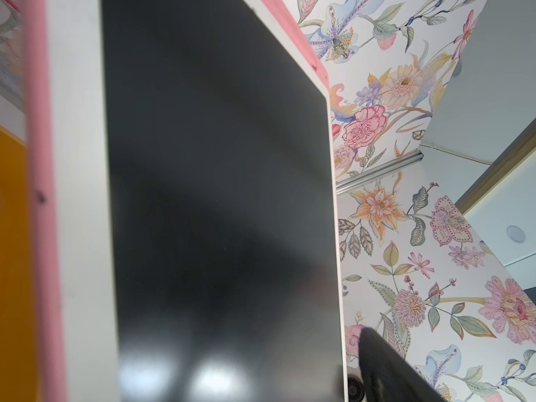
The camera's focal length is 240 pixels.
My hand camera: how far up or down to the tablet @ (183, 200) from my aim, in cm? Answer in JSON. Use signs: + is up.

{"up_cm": 5.8}

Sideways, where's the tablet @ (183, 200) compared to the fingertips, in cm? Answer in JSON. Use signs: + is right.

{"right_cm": -2.5}

